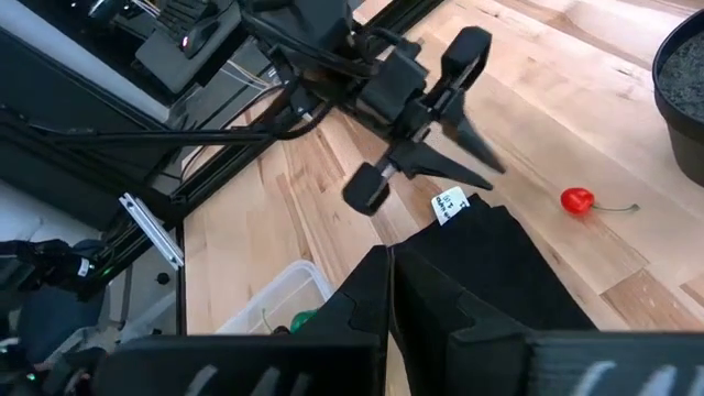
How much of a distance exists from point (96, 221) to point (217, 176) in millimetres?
2626

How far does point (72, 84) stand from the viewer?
8.694 ft

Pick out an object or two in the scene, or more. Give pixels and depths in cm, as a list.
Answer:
- cloth (517, 264): 31.1 cm

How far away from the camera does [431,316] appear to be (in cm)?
6.4

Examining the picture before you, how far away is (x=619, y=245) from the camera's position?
0.28 m

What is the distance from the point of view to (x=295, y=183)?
1.785 feet

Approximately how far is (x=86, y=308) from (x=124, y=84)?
8.168 ft

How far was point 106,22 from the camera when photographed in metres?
3.14

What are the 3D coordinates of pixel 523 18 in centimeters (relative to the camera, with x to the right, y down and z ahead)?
(21.5, -23.8, 46.4)

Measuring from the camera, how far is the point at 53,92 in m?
2.62

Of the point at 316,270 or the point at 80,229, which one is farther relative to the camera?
the point at 80,229

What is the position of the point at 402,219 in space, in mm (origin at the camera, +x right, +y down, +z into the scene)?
(49, 23, 408)

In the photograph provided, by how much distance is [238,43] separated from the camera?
0.94 meters

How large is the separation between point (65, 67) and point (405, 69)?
3.42 metres

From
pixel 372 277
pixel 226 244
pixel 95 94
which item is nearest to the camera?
pixel 372 277

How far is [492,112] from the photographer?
1.362 ft

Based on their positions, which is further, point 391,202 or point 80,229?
point 80,229

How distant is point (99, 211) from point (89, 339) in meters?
1.53
